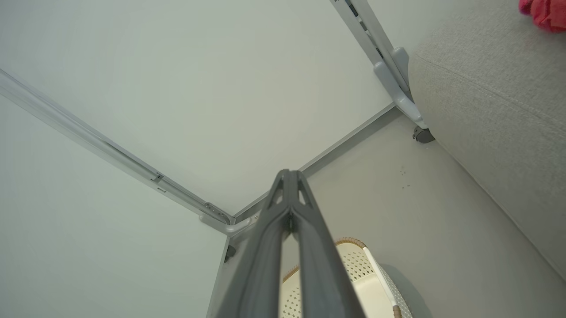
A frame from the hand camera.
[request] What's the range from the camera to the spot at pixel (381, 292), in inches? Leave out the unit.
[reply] 19.0
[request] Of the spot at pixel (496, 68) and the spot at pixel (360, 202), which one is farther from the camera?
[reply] spot at pixel (360, 202)
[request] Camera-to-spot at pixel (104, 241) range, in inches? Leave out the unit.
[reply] 26.0
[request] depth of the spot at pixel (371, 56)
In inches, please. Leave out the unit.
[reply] 27.5
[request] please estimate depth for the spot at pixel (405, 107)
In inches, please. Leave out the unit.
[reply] 28.1
